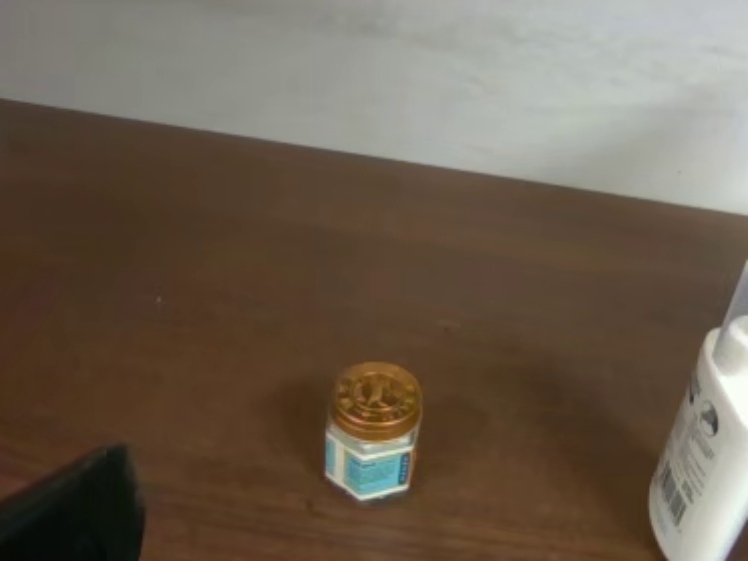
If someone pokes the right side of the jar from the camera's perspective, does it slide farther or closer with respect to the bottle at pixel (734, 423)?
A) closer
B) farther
B
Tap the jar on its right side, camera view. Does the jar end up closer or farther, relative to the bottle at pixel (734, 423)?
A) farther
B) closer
A
